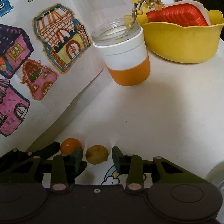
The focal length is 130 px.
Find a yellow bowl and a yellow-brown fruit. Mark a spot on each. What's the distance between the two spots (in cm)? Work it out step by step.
Yellow bowl: pixel (182, 41), depth ≈ 13.7 cm
Yellow-brown fruit: pixel (96, 154), depth ≈ 15.9 cm
Difference across the image ≈ 20.8 cm
Depth difference = 15.9 − 13.7 = 2.2 cm
Distance = √(difference across the image² + depth difference²) = √(20.8² + 2.2²) = 20.9 cm
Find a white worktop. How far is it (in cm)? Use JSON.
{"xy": [173, 107], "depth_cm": 16.6}
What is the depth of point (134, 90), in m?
0.214
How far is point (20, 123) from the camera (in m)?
0.171
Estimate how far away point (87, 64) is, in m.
0.208
